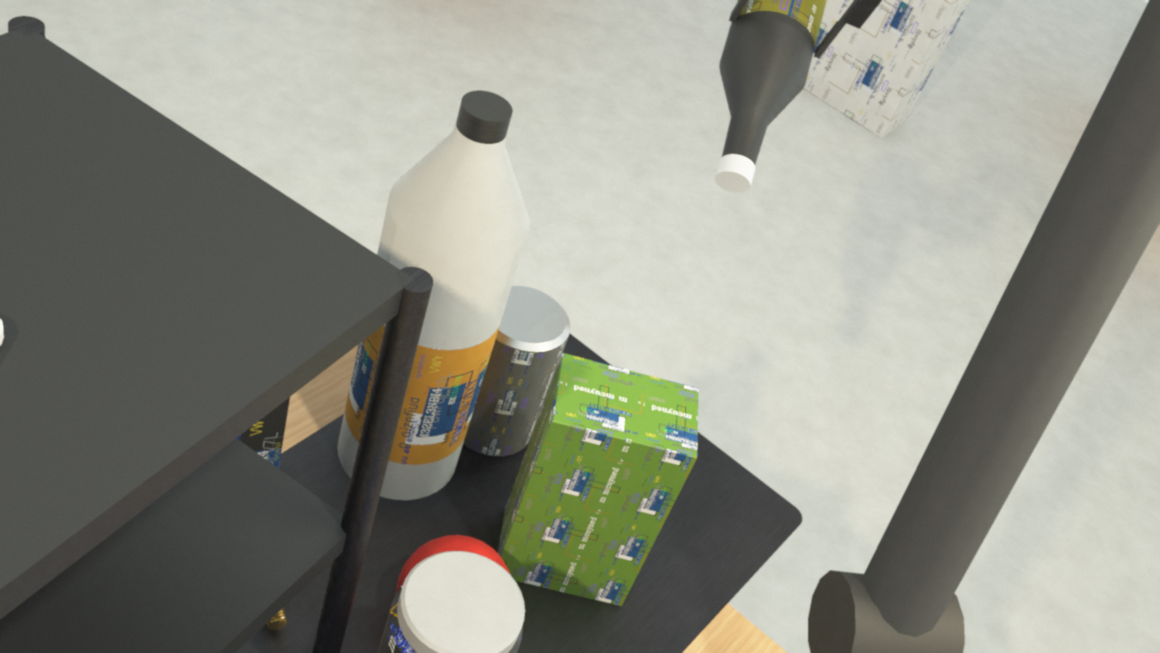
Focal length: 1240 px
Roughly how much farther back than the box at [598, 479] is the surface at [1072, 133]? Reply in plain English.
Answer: The gap is 2.856 meters.
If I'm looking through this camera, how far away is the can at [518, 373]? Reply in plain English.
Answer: 0.872 meters from the camera.
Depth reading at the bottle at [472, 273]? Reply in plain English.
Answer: Around 0.743 meters.
